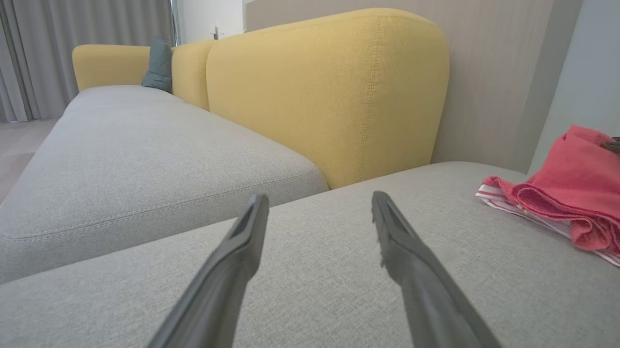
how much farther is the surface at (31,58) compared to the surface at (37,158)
190.4cm

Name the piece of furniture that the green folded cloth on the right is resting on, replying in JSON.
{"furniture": "sofa", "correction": "the folded cloth on the right is red, not green"}

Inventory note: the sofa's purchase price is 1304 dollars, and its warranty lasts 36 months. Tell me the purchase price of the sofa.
The sofa's purchase price is 1304 dollars.

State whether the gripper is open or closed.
The gripper is open.

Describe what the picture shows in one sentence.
A gripper's two grey fingers reach over the light grey seat of a sofa with yellow backrests, with red cloth lying at the right and a dark cushion in the far corner.

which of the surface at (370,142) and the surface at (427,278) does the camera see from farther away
The surface at (370,142)

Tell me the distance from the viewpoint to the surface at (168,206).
40.8cm

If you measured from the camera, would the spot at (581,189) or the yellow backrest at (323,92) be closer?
The spot at (581,189)

